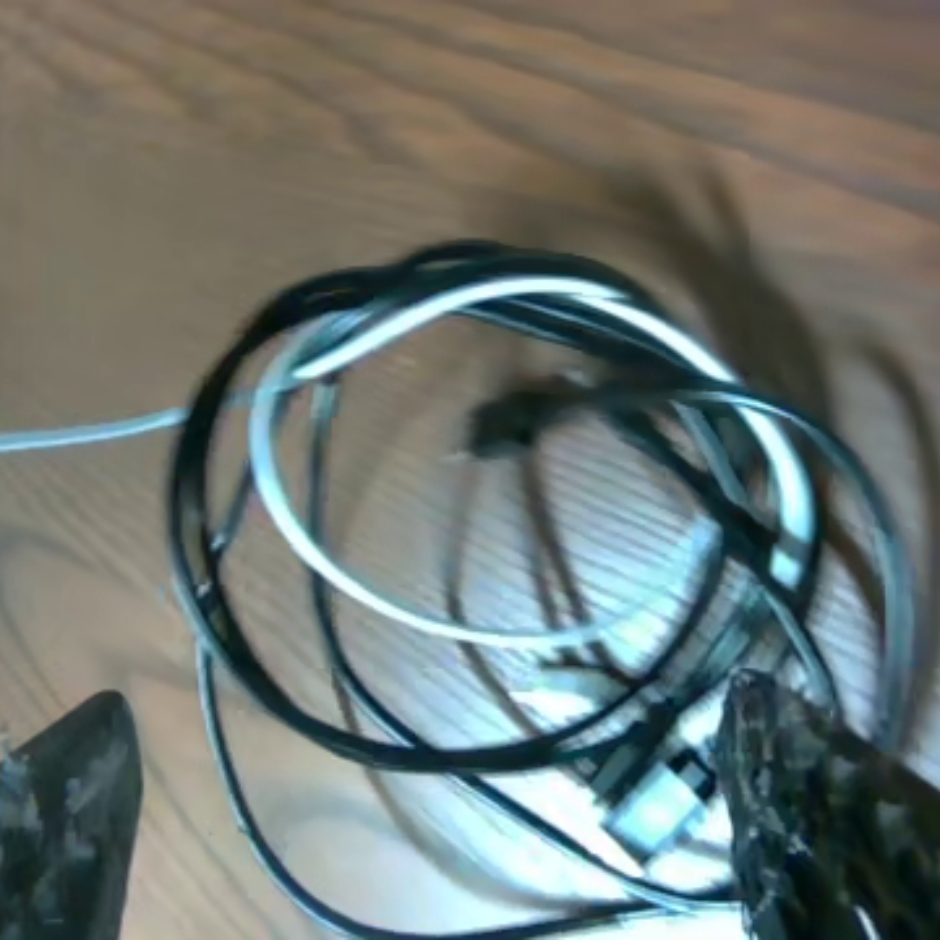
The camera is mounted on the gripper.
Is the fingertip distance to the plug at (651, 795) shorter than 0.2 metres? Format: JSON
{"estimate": true}
